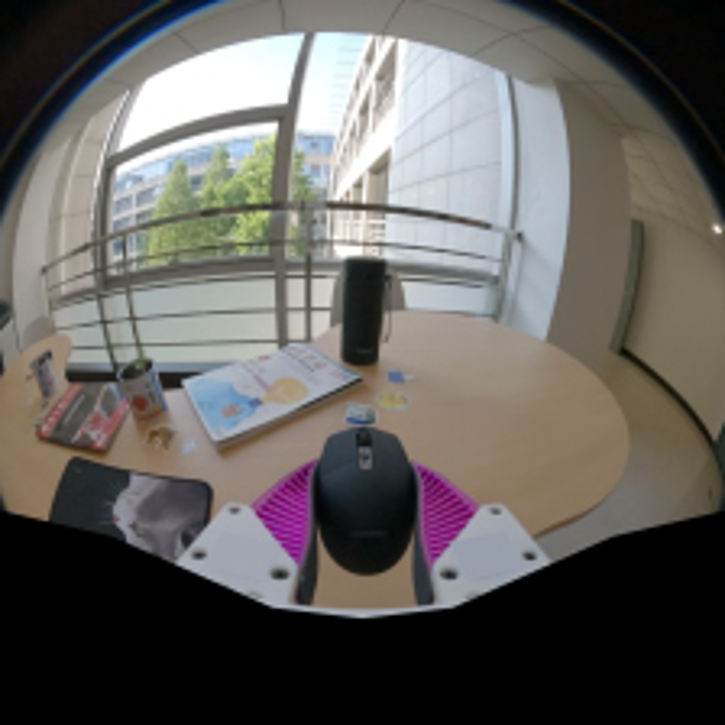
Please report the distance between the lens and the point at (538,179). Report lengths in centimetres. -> 128.8 centimetres
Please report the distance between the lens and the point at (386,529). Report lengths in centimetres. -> 10.3 centimetres
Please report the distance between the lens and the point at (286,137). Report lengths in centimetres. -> 122.0 centimetres
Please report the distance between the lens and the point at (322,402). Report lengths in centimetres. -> 45.7 centimetres
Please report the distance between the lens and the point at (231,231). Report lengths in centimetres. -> 144.5 centimetres
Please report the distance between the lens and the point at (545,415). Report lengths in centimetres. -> 45.3 centimetres
